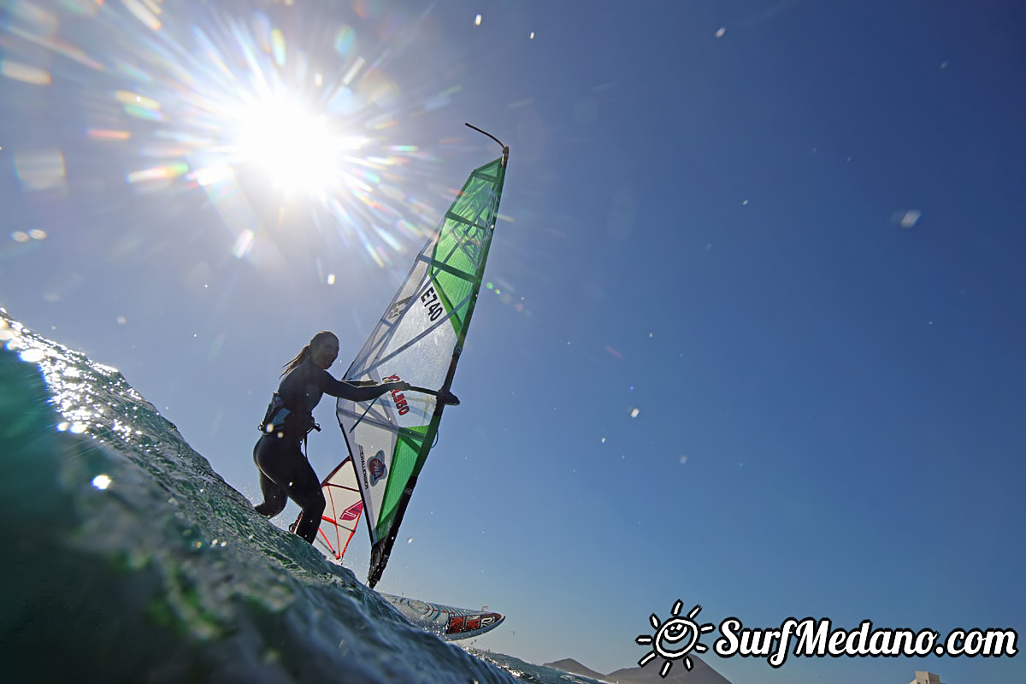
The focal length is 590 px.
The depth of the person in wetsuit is 4.6 meters.
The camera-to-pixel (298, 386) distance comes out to 4.6 meters.
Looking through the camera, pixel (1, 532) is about 1.5 meters away.
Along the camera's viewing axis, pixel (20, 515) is 1.5 meters out.
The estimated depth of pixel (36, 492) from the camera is 1.6 meters.
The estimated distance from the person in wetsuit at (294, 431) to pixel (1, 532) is 3.1 meters.
